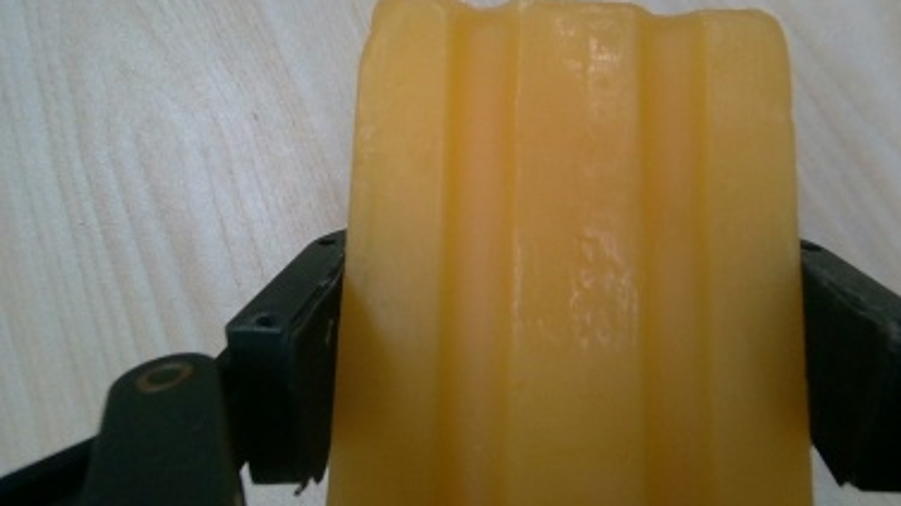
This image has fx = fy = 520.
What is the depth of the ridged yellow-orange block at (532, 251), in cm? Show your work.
True span ≈ 6.9 cm
Opposite edges: (348, 251), (796, 251)
Span in the image = 796 − 348 = 448 px
Distance = focal length × true span / span in the image = 520 × 6.9 / 448 = 8.0 cm
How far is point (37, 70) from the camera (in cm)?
12.5
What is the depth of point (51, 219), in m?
0.119
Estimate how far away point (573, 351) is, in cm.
7.7
